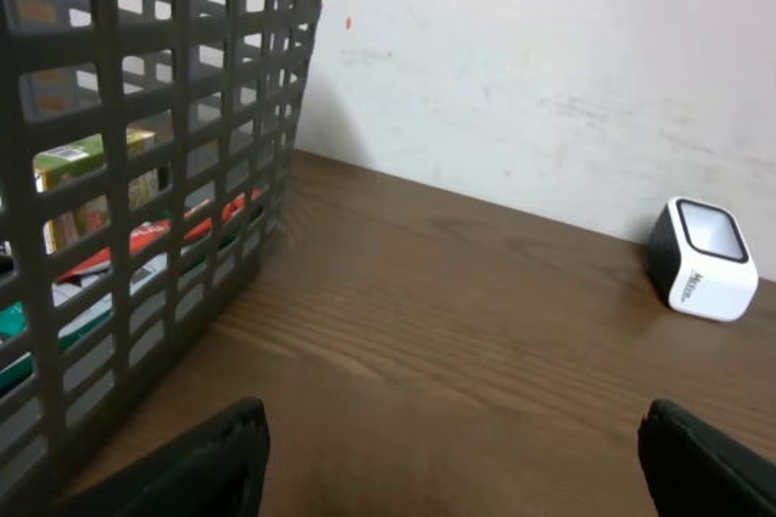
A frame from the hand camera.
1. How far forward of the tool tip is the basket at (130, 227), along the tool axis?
101 mm.
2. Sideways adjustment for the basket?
Left by 129 mm.
